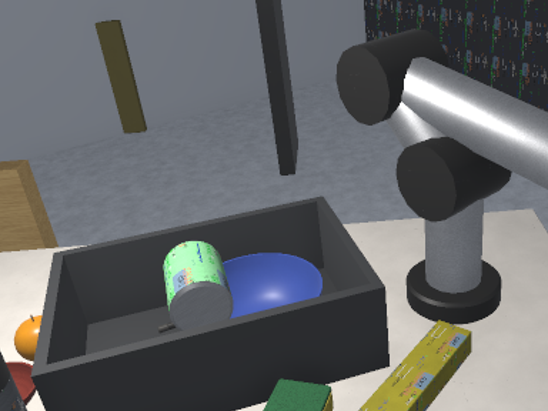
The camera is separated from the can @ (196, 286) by 72 cm.
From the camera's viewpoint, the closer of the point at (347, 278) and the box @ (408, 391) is the box @ (408, 391).
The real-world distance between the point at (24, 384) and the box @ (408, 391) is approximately 48 cm.
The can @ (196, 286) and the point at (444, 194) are 31 cm apart.
